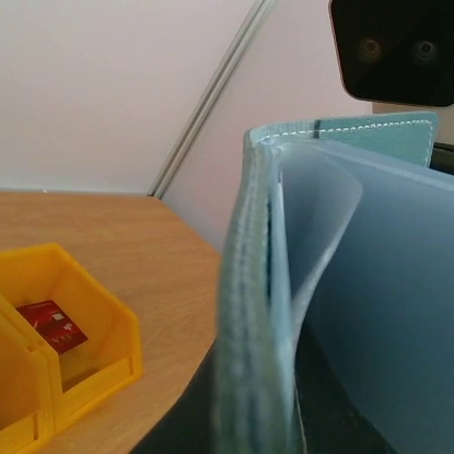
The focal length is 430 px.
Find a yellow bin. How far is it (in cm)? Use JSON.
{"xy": [16, 278], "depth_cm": 45.2}
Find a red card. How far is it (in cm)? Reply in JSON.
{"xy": [45, 316], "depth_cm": 46.2}
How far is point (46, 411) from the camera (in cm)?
34.7
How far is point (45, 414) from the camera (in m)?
0.346
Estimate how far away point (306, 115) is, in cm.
90.6
